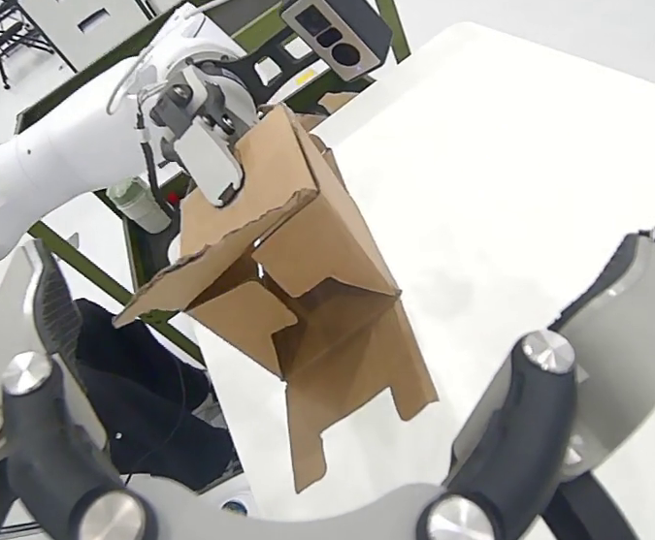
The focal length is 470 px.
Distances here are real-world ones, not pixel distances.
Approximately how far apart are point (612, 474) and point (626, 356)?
0.345m

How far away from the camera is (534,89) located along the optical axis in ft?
1.892

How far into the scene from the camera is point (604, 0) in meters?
1.621

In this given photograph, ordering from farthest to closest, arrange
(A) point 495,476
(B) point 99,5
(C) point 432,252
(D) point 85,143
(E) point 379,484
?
(B) point 99,5, (C) point 432,252, (E) point 379,484, (D) point 85,143, (A) point 495,476

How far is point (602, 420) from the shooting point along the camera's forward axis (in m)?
0.082

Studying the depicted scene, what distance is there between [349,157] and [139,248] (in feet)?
1.783

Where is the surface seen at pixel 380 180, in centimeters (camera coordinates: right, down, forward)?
(6.0, -11.4, 60.9)

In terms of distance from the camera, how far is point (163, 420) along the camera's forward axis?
863mm

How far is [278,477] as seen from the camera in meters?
0.463

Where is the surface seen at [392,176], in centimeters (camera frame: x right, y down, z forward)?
(7.5, -11.8, 60.4)

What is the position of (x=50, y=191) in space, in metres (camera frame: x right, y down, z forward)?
(-0.251, -0.068, 0.393)

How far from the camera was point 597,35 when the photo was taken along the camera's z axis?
5.045ft

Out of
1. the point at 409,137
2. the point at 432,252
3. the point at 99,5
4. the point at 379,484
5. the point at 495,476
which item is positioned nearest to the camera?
the point at 495,476

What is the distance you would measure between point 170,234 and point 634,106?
0.863 metres

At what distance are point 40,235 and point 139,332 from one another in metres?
0.329

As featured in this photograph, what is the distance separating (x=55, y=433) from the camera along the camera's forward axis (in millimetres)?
72

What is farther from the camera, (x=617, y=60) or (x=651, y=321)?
(x=617, y=60)

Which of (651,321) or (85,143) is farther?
(85,143)

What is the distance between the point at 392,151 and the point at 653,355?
57.2 cm

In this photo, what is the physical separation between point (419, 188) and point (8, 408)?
21.10 inches

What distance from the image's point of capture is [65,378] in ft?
0.279

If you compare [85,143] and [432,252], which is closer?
[85,143]

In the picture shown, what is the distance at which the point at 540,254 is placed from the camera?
1.530 feet
